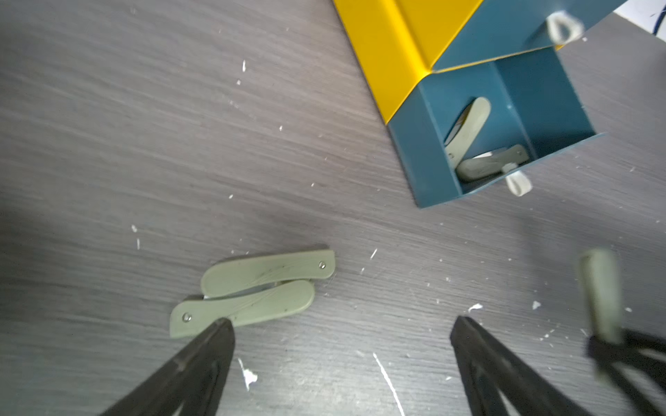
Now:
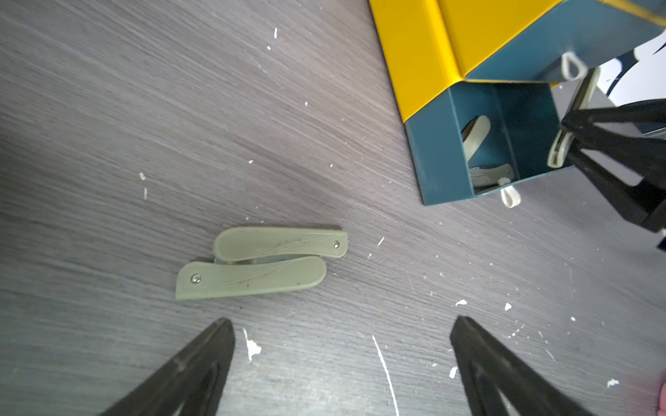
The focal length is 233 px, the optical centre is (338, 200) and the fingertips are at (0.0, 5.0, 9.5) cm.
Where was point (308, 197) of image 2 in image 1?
[291, 221]
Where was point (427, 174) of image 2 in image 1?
[415, 176]
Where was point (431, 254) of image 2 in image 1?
[433, 259]
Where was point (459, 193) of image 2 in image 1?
[447, 194]
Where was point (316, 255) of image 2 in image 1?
[302, 278]
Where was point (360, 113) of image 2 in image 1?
[338, 125]
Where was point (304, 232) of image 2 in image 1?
[287, 257]
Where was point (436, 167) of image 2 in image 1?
[422, 167]
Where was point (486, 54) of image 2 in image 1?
[447, 41]
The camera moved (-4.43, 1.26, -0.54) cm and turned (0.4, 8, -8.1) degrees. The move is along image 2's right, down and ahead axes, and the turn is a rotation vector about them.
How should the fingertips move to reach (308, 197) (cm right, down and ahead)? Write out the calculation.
In image 1: (291, 221)
Lens distortion: small
Without the rotation = (291, 221) rotated by (-0.4, -8, 8.1) degrees = (253, 214)
Parallax in x = 253 - 308 = -55 px
Pixels from centre = 253 - 338 = -85 px
Depth = (focal length * move right - pixels from centre * move ahead) / parallax = (233 * (-4.43) - (-85) * (-0.54)) / (-55) = (-1032.19 - 45.9) / (-55) = -1078.09 / (-55) = 19.6 cm
Right of the camera = (x - centre x) * depth / focal length = (308 - 338) * 19.6 / 233 = -2.5 cm
Down from the camera = (y - centre y) * depth / focal length = (197 - 200) * 19.6 / 233 = -0.3 cm
Offset = (right, down, depth) - fingertips = (-2.5, -0.3, 19.6) - (0.0, 5.0, 9.5) = (-2.5, -5.3, 10.1) cm
Between the fingers? no
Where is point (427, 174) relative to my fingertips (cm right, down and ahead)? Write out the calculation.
In image 1: (415, 176)
Lens distortion: small
Without the rotation = (415, 176) rotated by (-0.4, -8, 8.1) degrees = (383, 187)
Parallax in x = 383 - 427 = -44 px
Pixels from centre = 383 - 338 = 45 px
Depth = (focal length * move right - pixels from centre * move ahead) / parallax = (233 * (-4.43) - 45 * (-0.54)) / (-44) = (-1032.19 - (-24.3)) / (-44) = -1007.89 / (-44) = 22.9 cm
Right of the camera ~ 8.7 cm
Down from the camera ~ -2.3 cm
Offset = (right, down, depth) - fingertips = (8.7, -2.3, 22.9) - (0.0, 5.0, 9.5) = (8.7, -7.3, 13.4) cm
Between the fingers? no
